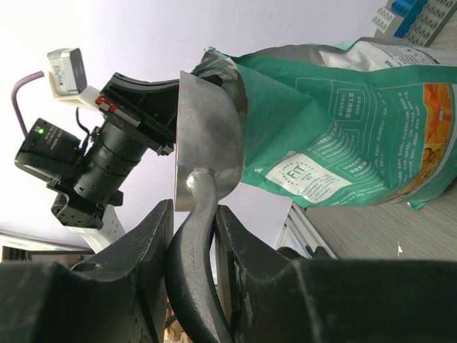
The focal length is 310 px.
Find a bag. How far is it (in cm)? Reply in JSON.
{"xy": [372, 112], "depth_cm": 28.8}
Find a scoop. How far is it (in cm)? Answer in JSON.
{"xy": [211, 157], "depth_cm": 16.2}
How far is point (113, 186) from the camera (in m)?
0.383
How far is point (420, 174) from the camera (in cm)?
30.8
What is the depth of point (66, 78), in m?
0.313
